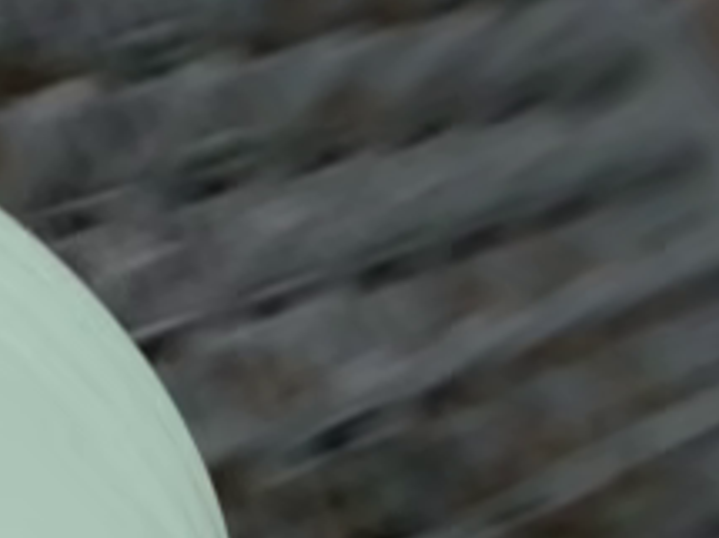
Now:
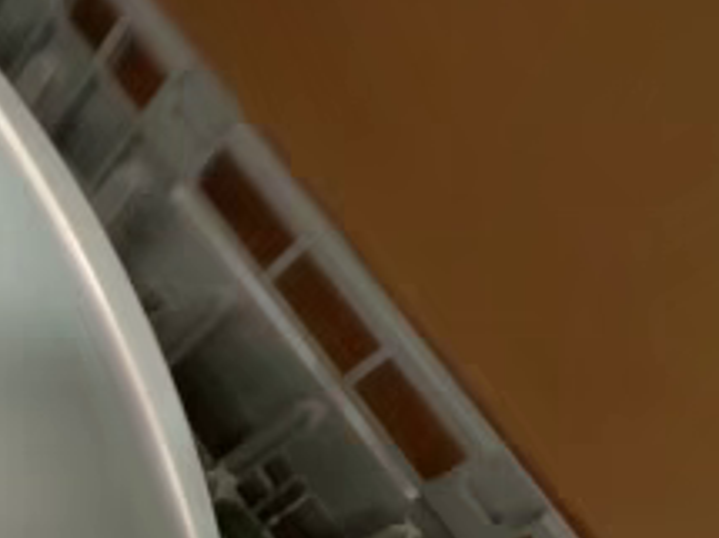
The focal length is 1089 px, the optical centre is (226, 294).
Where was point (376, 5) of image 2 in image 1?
out of view
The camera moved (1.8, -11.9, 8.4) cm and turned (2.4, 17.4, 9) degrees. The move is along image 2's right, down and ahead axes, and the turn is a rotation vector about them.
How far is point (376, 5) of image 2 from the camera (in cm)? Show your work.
Match in image 1: out of view, so can't triangulate
Depth: about 48.3 cm
